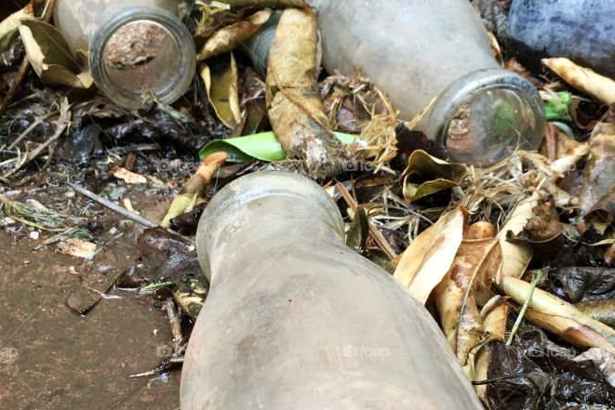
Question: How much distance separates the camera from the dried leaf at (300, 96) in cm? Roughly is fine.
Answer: Approximately 55 centimeters

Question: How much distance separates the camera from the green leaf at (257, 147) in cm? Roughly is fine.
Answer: Approximately 54 centimeters

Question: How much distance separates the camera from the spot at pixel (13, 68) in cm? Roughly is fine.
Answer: Approximately 61 centimeters

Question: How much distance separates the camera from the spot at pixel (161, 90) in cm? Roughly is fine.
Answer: Approximately 59 centimeters

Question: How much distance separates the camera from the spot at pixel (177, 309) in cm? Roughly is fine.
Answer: Approximately 47 centimeters

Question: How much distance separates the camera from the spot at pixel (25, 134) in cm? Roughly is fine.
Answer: Approximately 59 centimeters

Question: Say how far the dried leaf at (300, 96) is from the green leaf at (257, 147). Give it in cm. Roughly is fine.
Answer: Approximately 3 centimeters

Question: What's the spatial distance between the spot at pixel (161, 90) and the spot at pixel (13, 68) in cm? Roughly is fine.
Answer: Approximately 9 centimeters

